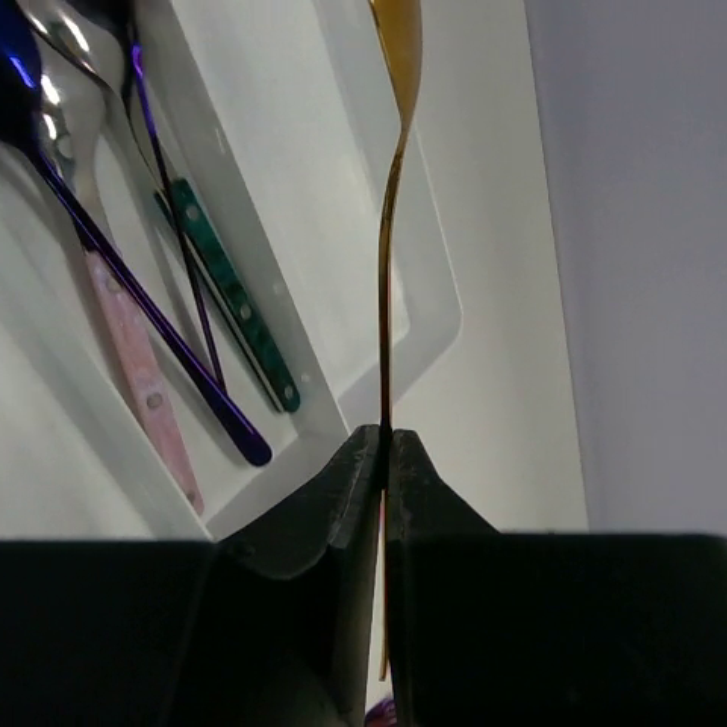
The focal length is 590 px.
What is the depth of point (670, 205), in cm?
45.9
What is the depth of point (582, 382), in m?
0.602
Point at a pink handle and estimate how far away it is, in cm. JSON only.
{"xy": [123, 317], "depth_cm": 21.0}
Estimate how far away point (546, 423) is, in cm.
54.3
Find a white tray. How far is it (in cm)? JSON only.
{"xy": [271, 90], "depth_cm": 25.4}
